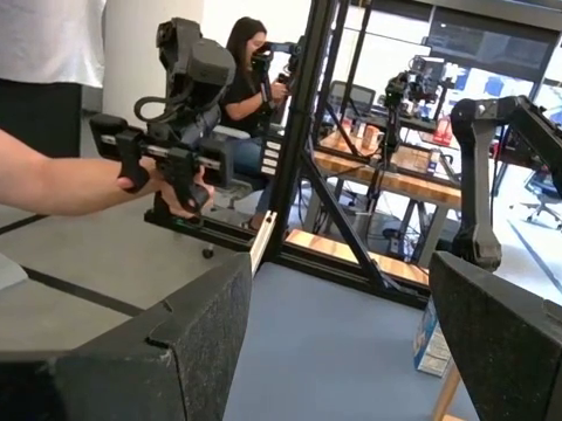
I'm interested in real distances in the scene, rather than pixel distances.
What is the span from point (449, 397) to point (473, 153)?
0.397m

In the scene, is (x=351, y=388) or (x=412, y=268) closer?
(x=351, y=388)

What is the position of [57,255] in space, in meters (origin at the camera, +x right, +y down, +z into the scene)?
(-1.188, 0.241, 2.136)

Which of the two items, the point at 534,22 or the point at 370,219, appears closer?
the point at 370,219

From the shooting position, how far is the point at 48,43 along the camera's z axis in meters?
2.125

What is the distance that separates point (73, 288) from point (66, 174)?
5.190ft

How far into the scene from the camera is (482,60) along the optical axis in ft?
13.518

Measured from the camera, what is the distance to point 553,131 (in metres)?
0.539

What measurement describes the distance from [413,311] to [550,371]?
0.689 meters

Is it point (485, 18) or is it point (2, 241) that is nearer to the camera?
point (2, 241)

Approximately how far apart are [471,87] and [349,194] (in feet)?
7.699

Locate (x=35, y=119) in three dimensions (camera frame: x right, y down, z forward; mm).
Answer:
(-1458, -543, 2387)

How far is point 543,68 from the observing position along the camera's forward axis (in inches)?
156.08

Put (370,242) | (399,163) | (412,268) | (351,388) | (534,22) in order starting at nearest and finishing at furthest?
1. (351,388)
2. (412,268)
3. (399,163)
4. (370,242)
5. (534,22)

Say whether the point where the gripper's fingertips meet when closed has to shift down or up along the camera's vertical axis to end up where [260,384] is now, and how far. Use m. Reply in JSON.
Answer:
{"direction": "down", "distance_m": 0.201}

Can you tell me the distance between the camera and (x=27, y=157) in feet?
1.853

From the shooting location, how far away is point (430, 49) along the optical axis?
13.886ft

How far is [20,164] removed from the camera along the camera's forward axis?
1.818ft

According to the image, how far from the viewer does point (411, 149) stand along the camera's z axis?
1945mm

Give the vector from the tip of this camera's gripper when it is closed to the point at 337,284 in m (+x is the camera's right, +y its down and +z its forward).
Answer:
(0.092, 0.127, 0.631)

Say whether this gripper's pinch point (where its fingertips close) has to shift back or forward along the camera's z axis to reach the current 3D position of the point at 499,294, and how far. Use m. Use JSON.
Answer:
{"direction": "back", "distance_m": 0.032}

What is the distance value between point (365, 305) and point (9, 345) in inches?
58.96

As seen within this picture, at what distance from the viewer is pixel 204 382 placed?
0.073 meters

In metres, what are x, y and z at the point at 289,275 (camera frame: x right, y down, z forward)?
(0.019, 0.125, 0.740)

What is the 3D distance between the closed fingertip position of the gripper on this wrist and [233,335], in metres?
0.038

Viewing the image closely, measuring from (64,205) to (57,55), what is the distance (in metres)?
2.044

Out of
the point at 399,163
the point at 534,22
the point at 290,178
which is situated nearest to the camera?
the point at 290,178
